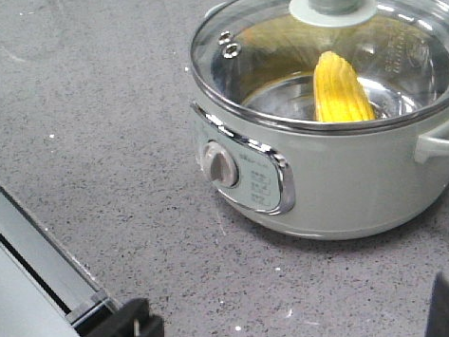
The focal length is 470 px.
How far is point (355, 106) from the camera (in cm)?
40.5
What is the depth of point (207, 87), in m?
0.36
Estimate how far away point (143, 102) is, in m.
0.58
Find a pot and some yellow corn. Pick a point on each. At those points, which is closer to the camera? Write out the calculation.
Pot: at (309, 178), depth ≈ 34.4 cm
Yellow corn: at (341, 100), depth ≈ 41.2 cm
Compare the depths: 34.4 < 41.2
Answer: pot
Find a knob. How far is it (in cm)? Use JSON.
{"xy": [219, 168], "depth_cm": 37.4}
